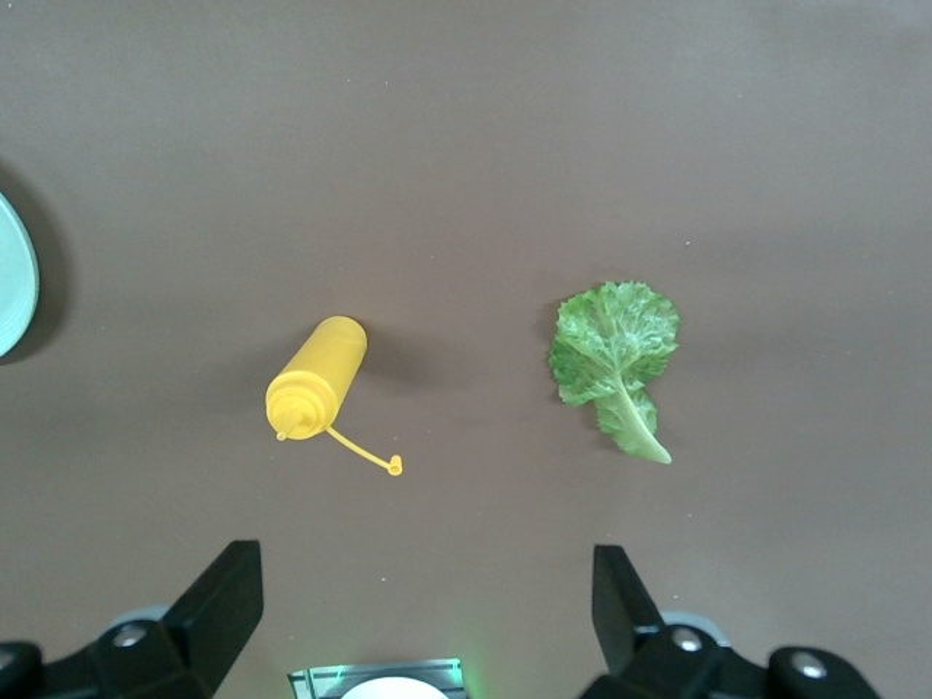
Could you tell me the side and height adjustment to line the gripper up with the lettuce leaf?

right by 5.6 in; up by 1.7 in

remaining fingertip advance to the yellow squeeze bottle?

7.8 in

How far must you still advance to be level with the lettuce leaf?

13.0 in

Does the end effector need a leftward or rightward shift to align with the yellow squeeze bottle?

left

